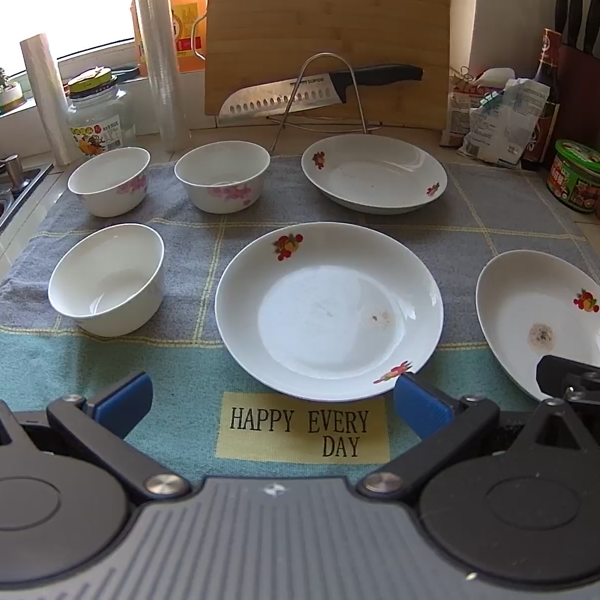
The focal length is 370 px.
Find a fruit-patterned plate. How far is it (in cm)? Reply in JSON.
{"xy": [326, 310], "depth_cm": 31.7}
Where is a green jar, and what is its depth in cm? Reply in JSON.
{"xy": [581, 171], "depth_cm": 38.2}
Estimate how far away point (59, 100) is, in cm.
49.5
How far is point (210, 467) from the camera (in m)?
0.234
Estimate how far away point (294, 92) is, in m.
0.470
